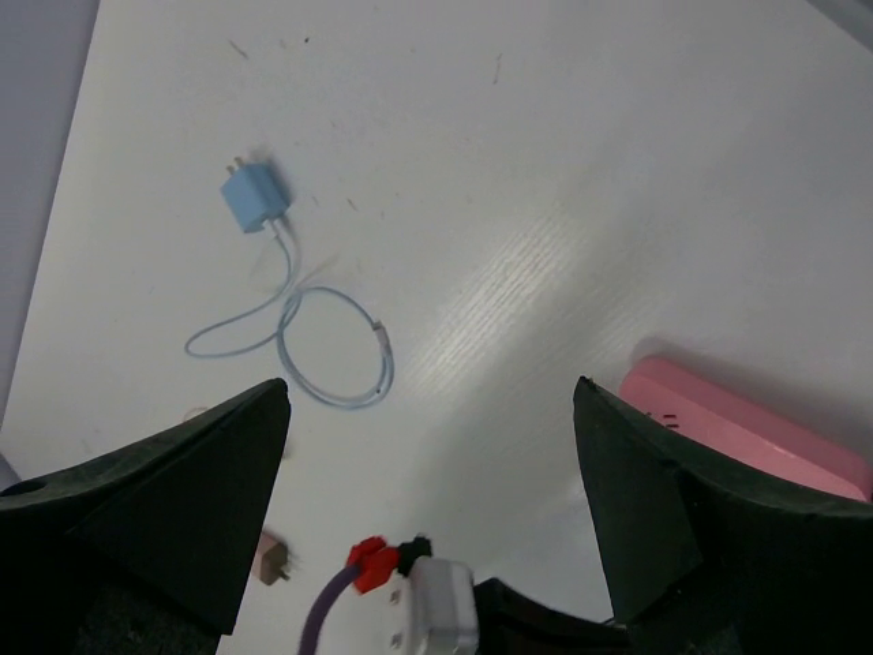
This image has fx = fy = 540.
<question>After a quarter turn clockwise, is the pink power strip located at (x=686, y=403) below or above the blue charger plug located at (x=253, y=194)?</question>
<answer>Below.</answer>
<question>Were the blue charger plug located at (x=253, y=194) dragged directly away from the gripper, would it drift right or left in this view?</question>
<answer>Left.</answer>
<question>Suppose the pink power strip located at (x=686, y=403) gets flicked horizontally so it leaves the picture as soon as possible. Does it go left or right?</question>
<answer>Right.</answer>
